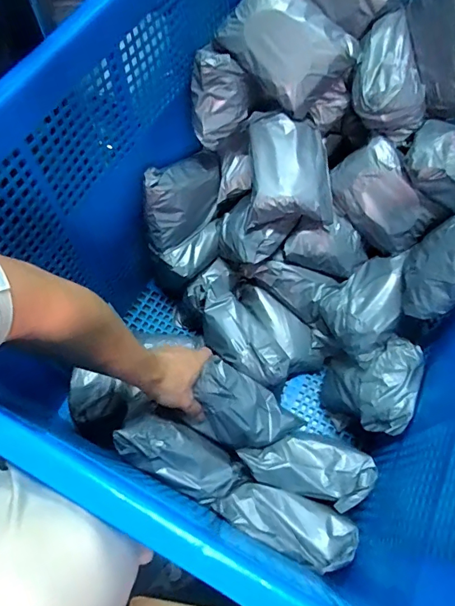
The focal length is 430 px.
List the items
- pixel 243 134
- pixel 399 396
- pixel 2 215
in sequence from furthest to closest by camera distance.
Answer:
pixel 243 134, pixel 399 396, pixel 2 215

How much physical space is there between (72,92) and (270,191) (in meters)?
0.297

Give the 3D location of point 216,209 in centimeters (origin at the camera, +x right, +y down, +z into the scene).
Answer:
(-2.0, -16.5, 76.4)

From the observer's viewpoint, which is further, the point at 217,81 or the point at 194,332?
the point at 194,332

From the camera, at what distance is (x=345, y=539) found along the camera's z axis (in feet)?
1.912

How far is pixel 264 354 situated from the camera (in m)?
0.664

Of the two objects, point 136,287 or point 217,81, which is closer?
point 217,81

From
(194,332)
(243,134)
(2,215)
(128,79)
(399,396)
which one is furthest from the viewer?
(194,332)

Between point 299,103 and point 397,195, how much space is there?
0.652 feet

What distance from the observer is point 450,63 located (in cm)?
57.2

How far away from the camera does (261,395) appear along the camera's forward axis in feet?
2.125

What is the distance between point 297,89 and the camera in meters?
0.626

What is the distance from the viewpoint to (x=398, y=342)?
2.150ft

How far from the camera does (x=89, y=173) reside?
55.1cm

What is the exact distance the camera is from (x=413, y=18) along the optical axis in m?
0.602

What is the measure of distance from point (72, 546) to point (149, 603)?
7.89 inches

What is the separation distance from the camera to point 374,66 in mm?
593

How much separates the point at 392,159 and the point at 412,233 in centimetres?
11.6

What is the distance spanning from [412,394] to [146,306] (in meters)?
0.496

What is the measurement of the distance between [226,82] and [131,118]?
0.528ft

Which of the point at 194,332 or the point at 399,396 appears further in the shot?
the point at 194,332

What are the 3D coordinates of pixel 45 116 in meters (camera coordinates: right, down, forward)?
(-0.185, -0.189, 0.436)

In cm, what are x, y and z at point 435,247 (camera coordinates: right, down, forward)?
(28.0, -7.4, 58.0)
